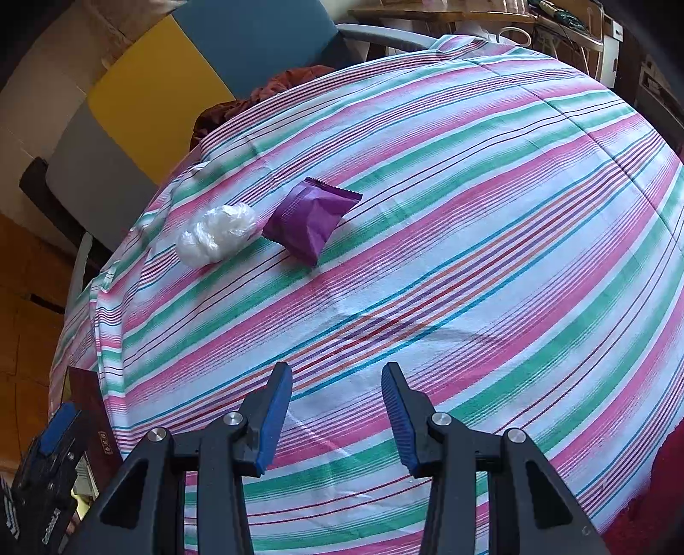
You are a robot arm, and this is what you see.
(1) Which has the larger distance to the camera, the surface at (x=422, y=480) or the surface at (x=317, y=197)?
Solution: surface at (x=317, y=197)
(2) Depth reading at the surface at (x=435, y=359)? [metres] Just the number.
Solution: 0.139
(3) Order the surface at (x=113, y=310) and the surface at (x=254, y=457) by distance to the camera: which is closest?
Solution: surface at (x=254, y=457)
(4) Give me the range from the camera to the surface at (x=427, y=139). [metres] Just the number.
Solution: 0.195
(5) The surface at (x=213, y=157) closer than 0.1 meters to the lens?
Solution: no
